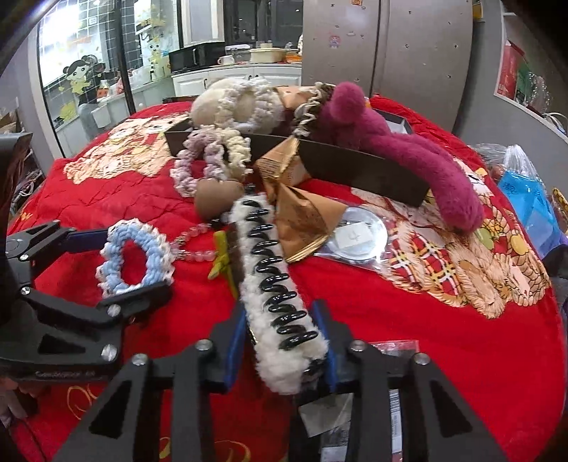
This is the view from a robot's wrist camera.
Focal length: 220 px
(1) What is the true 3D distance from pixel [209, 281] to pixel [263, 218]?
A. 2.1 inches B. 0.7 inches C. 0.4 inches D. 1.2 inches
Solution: A.
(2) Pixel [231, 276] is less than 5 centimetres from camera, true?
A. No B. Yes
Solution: A.
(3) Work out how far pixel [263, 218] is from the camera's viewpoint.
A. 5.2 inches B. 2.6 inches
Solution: A.
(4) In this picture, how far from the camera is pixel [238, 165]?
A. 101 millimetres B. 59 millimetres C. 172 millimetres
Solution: C.
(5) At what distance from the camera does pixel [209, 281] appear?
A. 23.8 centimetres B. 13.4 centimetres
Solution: B.
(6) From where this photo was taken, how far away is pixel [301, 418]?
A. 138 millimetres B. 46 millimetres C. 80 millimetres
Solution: C.
